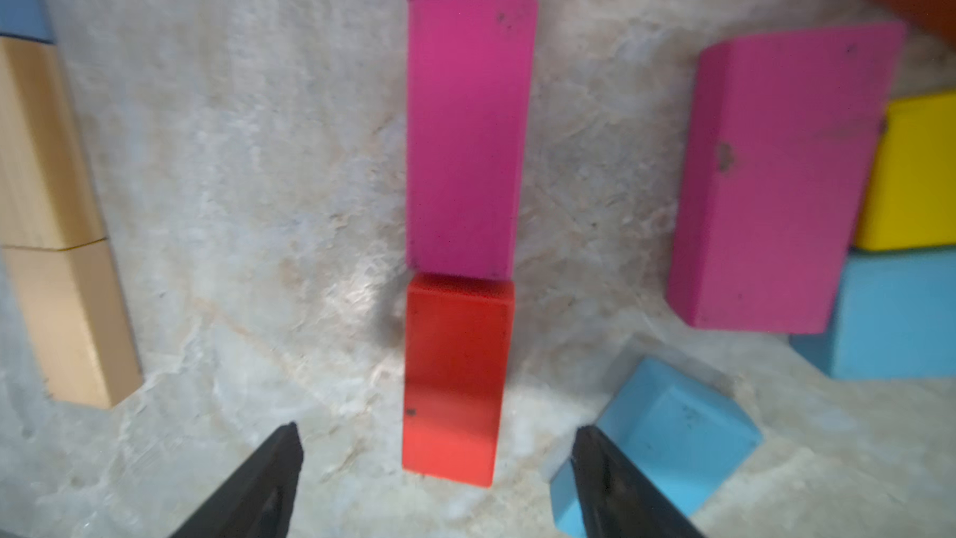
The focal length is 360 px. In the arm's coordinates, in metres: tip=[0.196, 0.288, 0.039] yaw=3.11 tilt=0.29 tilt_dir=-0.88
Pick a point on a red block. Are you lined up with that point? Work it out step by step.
Red block: pixel (456, 371)
Going straight down, the gripper lands at: (453, 414)
Error right in the image ≈ 0.001 m
Error up in the image ≈ 0.013 m
Image right, in the arm's axes = (cos(yaw), sin(yaw)) = (cos(3.11), sin(3.11)) = (-1.000, 0.032)
Image up, in the arm's axes = (-sin(yaw), cos(yaw)) = (-0.032, -1.000)
Move = error right * image right + error up * image up = 0.001 * (-1.000, 0.032) + 0.013 * (-0.032, -1.000) = (-0.001, -0.013) m
Goal = tip + move = (0.196, 0.288) + (-0.001, -0.013) = (0.195, 0.275) m
Length of the move = sqrt((-0.001)^2 + (-0.013)^2) = 0.013 m
Lined up (within 0.02 m)? 0.013 < 0.02, so yes
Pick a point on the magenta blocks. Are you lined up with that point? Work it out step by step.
Magenta blocks: pixel (467, 134)
Going straight down, the gripper lands at: (453, 414)
Error right in the image ≈ 0.004 m
Error up in the image ≈ 0.074 m
Image right, in the arm's axes = (cos(yaw), sin(yaw)) = (cos(3.11), sin(3.11)) = (-1.000, 0.032)
Image up, in the arm's axes = (-sin(yaw), cos(yaw)) = (-0.032, -1.000)
Move = error right * image right + error up * image up = 0.004 * (-1.000, 0.032) + 0.074 * (-0.032, -1.000) = (-0.006, -0.074) m
Goal = tip + move = (0.196, 0.288) + (-0.006, -0.074) = (0.190, 0.214) m
Length of the move = sqrt((-0.006)^2 + (-0.074)^2) = 0.074 m
Lined up (within 0.02 m)? 0.074 >= 0.02, so no
